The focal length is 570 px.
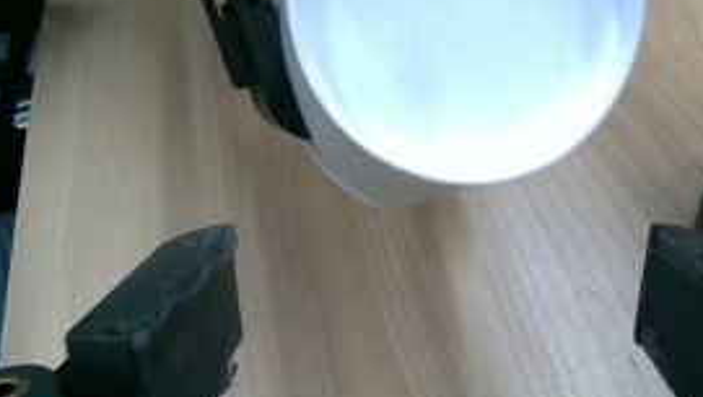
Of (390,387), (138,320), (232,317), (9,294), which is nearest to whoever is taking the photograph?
(138,320)

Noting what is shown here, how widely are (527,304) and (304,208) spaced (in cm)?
9.2

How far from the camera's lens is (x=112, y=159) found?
0.257m

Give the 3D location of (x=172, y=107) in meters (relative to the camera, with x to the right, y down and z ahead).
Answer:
(-0.082, -0.042, 0.269)

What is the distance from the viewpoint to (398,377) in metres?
0.176

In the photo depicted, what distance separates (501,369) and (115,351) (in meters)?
0.135

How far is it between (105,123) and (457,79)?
21.5 centimetres

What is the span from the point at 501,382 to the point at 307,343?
6.5 centimetres

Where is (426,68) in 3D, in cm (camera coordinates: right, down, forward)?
(1.4, -2.3, 10.3)

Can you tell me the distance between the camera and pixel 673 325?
0.270 feet

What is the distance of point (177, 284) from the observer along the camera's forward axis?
0.077 m

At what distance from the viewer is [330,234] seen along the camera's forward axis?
0.698 ft

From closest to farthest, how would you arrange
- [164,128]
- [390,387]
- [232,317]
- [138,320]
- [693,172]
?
[138,320] < [232,317] < [390,387] < [693,172] < [164,128]

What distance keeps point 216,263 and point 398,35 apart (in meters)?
0.050

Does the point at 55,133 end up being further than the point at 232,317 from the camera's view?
Yes

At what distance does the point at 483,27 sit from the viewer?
0.103 meters

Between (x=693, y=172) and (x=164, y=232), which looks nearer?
(x=693, y=172)

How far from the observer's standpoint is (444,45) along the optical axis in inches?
4.03

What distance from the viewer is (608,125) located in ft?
0.718

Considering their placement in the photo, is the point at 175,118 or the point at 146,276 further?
the point at 175,118

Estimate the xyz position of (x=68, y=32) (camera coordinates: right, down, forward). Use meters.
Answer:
(-0.151, -0.089, 0.319)

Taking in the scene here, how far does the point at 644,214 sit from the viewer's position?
0.193 meters
